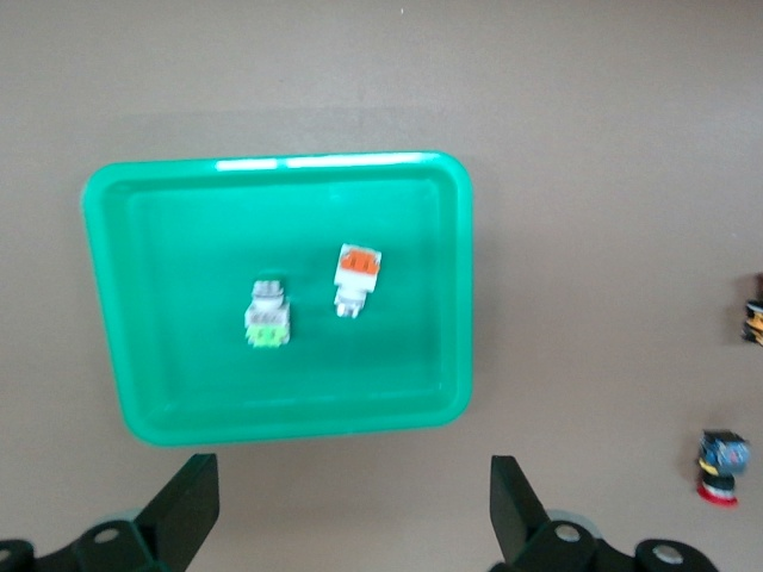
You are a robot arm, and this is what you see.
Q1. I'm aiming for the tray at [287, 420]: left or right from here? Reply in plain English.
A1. Pretty sure it's left.

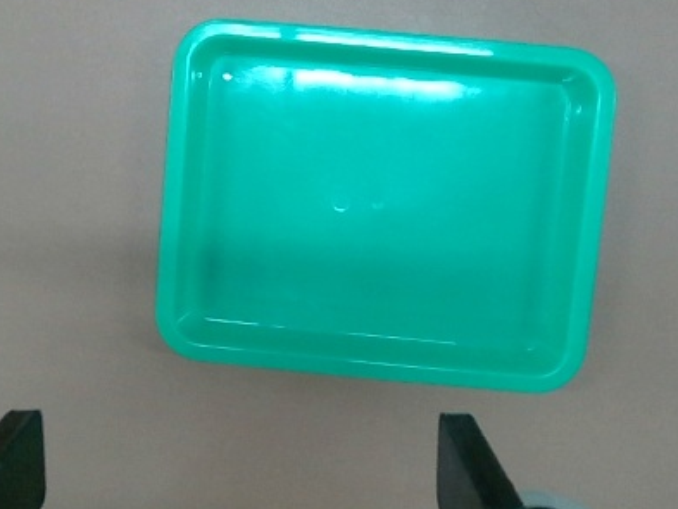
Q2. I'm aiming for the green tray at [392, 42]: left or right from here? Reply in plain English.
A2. Pretty sure it's right.

